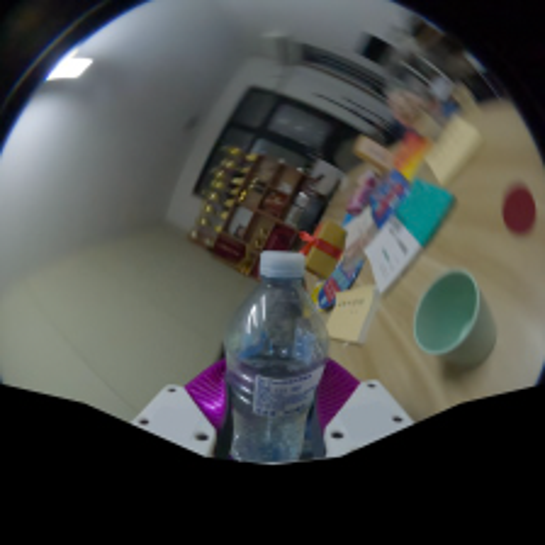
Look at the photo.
[request] How far away from the viewer does point [451, 227] sit?
(1) 0.57 metres
(2) 1.17 metres
(3) 0.27 metres
[reply] (3)
[request] In this picture, how far from the camera is point [156, 239]?
(1) 2.95 metres
(2) 5.35 metres
(3) 9.69 metres
[reply] (1)
[request] How far away does point [237, 283] sit from the point where this was shot?
(1) 6.44 metres
(2) 3.12 metres
(3) 13.30 metres
[reply] (2)
[request] How far apart are point [122, 283] and point [110, 339] in real space, point to point?
(1) 0.24 metres
(2) 0.77 metres
(3) 0.43 metres
(4) 0.14 metres
[reply] (2)
[request] Can you measure point [451, 227] to point [244, 122]?
(1) 7.97 metres
(2) 3.73 metres
[reply] (2)
[request] Point [122, 283] vs point [110, 339], which is nearer the lens?
(1) point [122, 283]
(2) point [110, 339]
[reply] (2)
